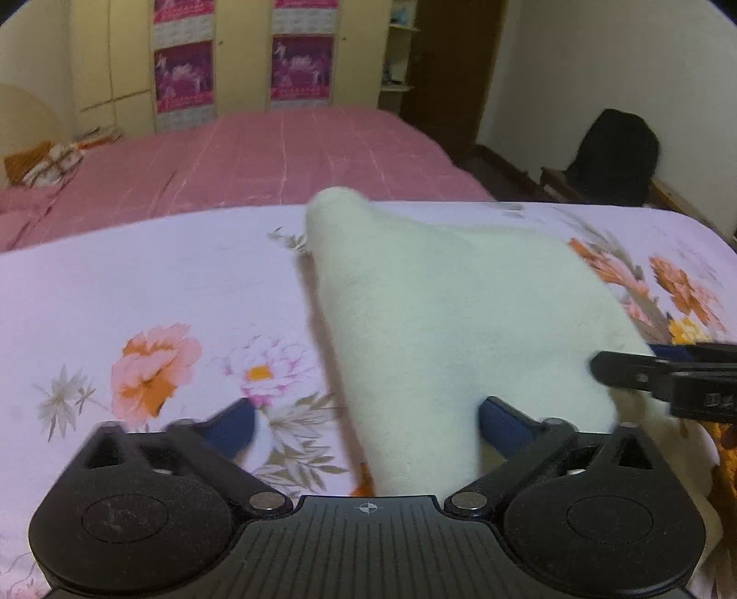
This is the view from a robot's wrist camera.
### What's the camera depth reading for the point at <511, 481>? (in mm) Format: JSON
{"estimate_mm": 68}

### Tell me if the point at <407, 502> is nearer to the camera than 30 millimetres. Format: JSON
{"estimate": false}

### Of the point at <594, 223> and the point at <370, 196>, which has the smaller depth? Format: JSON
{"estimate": "point at <594, 223>"}

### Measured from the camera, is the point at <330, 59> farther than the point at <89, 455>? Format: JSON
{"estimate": true}

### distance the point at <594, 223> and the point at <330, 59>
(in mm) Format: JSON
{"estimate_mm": 2111}

